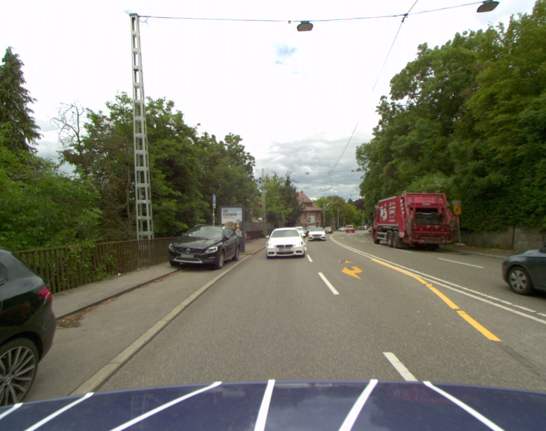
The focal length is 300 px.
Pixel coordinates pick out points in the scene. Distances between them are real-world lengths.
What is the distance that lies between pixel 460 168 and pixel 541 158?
4.41 metres

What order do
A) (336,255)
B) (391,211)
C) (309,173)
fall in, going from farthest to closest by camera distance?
(309,173) → (391,211) → (336,255)

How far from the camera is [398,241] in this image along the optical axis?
62.3 feet

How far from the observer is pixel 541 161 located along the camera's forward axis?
12936 mm

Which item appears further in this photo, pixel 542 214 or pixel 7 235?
pixel 542 214

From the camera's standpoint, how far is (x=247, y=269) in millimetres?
11690

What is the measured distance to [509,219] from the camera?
604 inches

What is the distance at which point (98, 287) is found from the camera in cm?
741

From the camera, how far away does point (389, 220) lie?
69.3 ft

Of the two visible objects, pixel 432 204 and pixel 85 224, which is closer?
pixel 85 224

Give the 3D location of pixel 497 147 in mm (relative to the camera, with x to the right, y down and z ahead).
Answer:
(10853, -3282, 14831)

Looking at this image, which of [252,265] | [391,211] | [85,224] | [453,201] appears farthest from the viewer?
[391,211]

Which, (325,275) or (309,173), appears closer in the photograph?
(325,275)

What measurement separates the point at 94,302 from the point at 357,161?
47.2m

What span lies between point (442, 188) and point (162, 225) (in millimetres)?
19173

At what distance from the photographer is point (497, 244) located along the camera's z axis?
1630cm

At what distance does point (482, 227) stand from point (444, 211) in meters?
2.37

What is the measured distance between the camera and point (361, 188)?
55458 mm

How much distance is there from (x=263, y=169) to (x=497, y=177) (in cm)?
2900

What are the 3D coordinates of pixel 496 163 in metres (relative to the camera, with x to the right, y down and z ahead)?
(11.29, -2.61, 15.43)

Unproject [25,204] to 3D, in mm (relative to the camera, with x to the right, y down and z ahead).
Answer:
(-7198, -301, 8822)

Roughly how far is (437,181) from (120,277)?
2186 cm

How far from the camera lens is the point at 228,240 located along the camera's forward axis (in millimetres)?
11305
